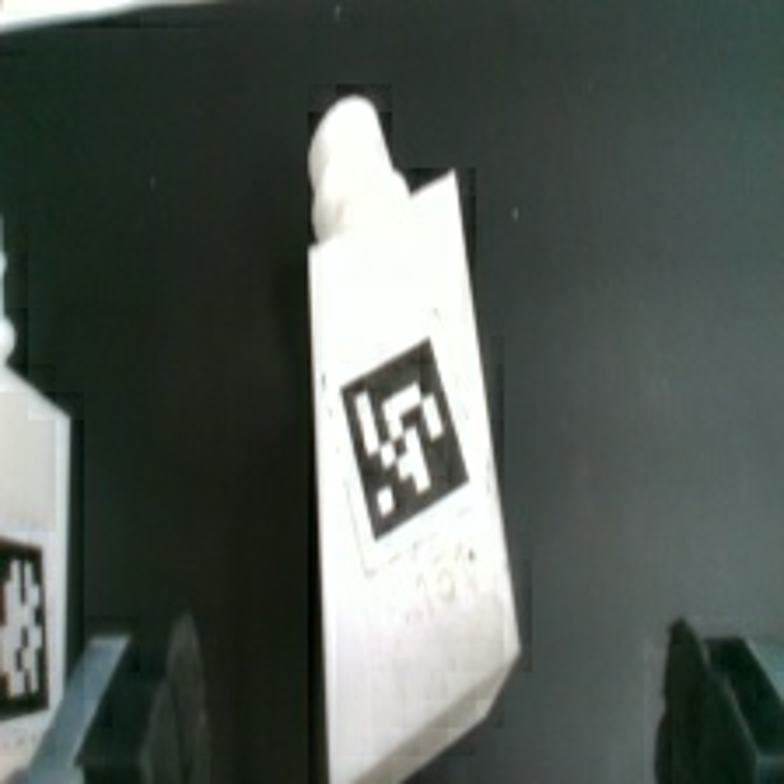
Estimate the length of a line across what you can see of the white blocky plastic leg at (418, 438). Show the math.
Physical span ≈ 3.3 cm
Edge pixels: (315, 443), (487, 436)
Span in the image = √((487 - 315)² + (443 - 436)²) = 172 px
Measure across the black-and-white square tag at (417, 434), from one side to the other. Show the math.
Physical span ≈ 1.9 cm
Edge pixels: (353, 451), (452, 426)
Span in the image = √((452 - 353)² + (451 - 426)²) = 102 px
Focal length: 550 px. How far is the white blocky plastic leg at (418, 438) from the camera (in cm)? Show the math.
Depth = focal length × physical span / span in the image = 550 × 3.3 / 172 = 10.6 cm
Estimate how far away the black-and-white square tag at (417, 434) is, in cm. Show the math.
Depth = focal length × physical span / span in the image = 550 × 1.9 / 102 = 10.2 cm
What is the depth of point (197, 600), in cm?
13.1
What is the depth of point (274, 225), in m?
0.163
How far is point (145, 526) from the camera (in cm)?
13.6
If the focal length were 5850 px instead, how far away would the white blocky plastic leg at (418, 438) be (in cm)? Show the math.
Depth = focal length × physical span / span in the image = 5850 × 3.3 / 172 = 112.2 cm
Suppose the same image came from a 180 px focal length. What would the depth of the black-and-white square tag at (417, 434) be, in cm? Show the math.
Depth = focal length × physical span / span in the image = 180 × 1.9 / 102 = 3.4 cm
